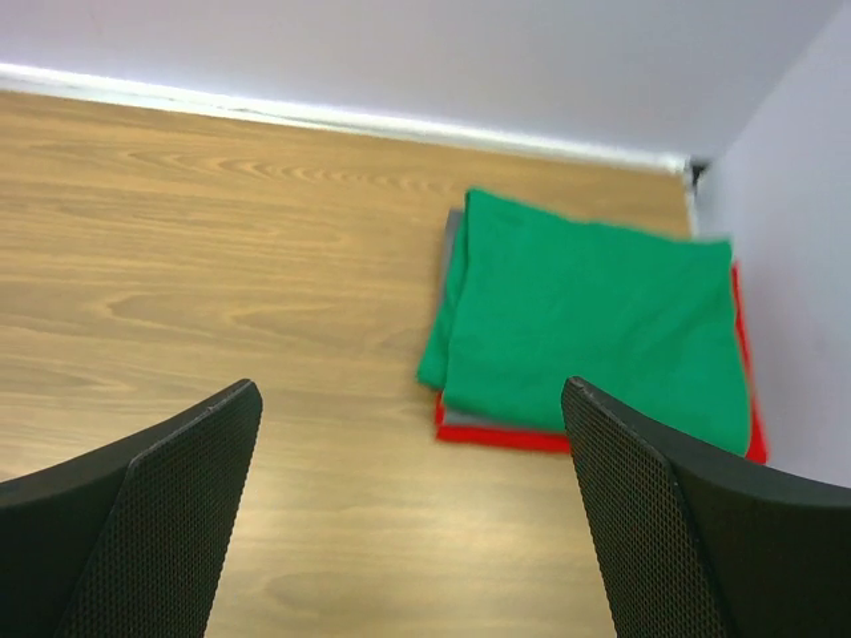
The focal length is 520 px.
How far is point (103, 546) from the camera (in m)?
0.080
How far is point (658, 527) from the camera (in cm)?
9.0
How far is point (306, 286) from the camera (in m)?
0.483
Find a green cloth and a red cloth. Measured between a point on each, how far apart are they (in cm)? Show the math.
Green cloth: pixel (556, 298), depth: about 43.6 cm
Red cloth: pixel (521, 439), depth: about 42.2 cm
Gap across the image: about 11.9 cm
Depth gap = 43.6 - 42.2 = 1.4 cm
Distance = sqrt(gap across the image^2 + depth gap^2) = sqrt(11.9^2 + 1.4^2) = 12.0 cm
